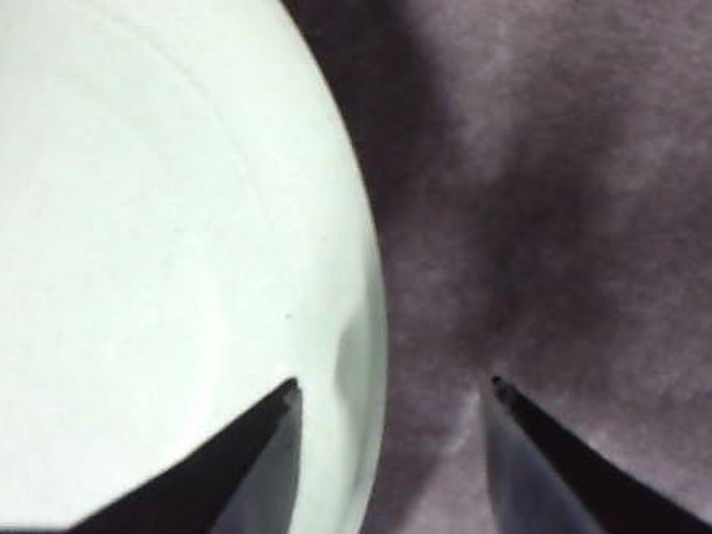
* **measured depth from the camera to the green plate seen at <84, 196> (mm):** 165
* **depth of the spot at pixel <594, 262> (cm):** 13.5
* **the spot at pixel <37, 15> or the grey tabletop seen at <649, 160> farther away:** spot at pixel <37, 15>
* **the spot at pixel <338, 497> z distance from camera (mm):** 134
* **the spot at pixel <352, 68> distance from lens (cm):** 14.6
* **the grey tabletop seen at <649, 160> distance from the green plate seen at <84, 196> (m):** 0.119
